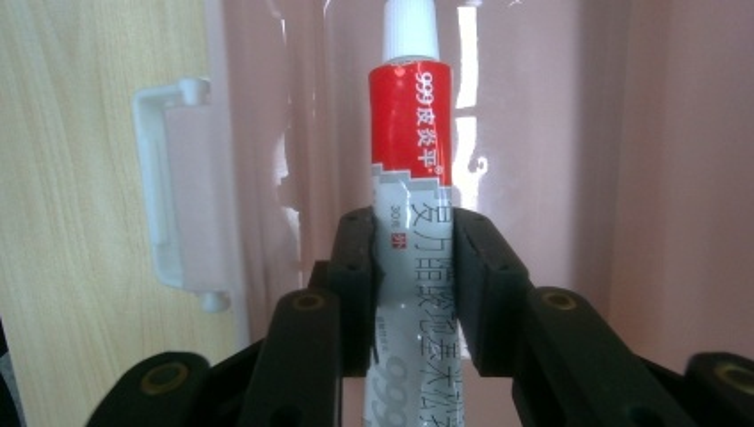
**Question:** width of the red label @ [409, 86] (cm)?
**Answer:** 1.6 cm.

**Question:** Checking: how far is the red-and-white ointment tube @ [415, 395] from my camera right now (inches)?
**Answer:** 3.3 in.

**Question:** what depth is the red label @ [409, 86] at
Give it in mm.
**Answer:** 76 mm.

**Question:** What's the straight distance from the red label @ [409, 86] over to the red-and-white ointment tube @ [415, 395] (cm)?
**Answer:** 6.5 cm.

